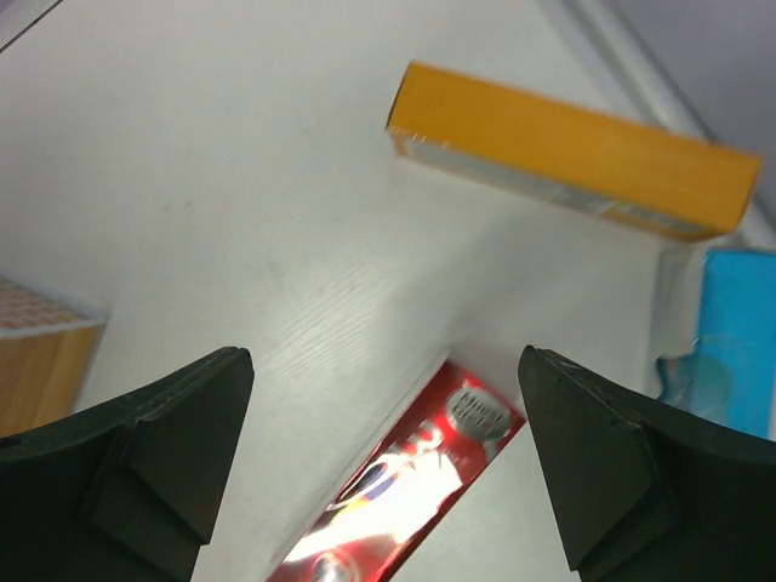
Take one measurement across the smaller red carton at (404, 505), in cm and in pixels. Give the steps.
True span ≈ 5.1 cm
Edge pixels: (361, 468), (431, 528)
Span in pixels = √((431 − 361)² + (528 − 468)²) = 92 px
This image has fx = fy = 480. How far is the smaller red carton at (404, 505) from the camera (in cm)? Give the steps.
Distance = focal length × true span / span in pixels = 480 × 5.1 / 92 = 26.6 cm
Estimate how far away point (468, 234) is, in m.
0.301
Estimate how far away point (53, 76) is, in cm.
33.2
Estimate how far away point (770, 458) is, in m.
0.061
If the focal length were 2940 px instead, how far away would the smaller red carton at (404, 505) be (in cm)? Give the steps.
Distance = focal length × true span / span in pixels = 2940 × 5.1 / 92 = 163.0 cm
